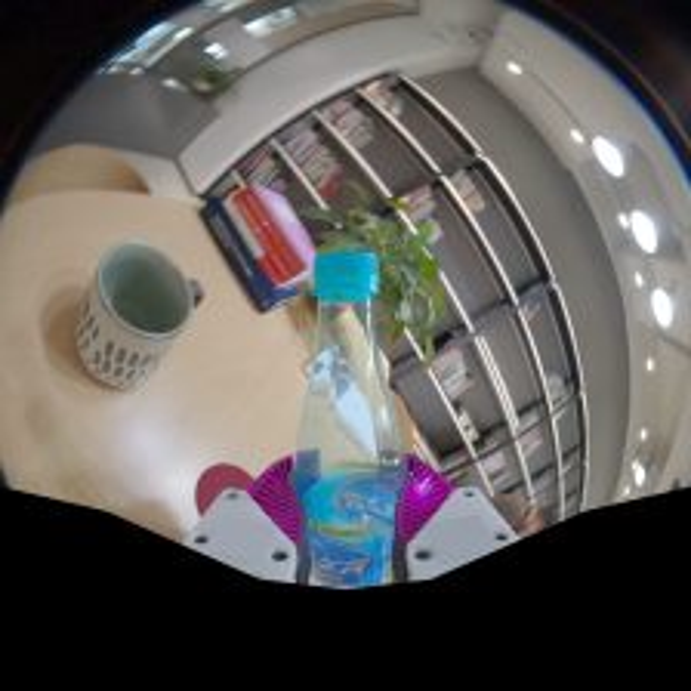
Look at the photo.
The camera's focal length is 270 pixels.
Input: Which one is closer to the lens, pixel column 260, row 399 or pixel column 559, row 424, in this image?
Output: Pretty sure it's pixel column 260, row 399.
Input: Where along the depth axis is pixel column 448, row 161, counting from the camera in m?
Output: It's about 1.69 meters away.
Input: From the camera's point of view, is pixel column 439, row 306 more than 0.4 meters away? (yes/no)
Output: Yes
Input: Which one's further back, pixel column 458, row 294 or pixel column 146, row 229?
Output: Pixel column 458, row 294 is the more distant one.
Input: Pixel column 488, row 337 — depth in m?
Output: Roughly 2.04 meters.
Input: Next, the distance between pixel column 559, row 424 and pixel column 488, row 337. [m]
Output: The distance is about 1.45 meters.
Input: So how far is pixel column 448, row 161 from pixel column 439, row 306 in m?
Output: Straight line: 1.75 meters.
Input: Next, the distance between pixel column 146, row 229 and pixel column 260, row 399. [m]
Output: approx 0.30 meters
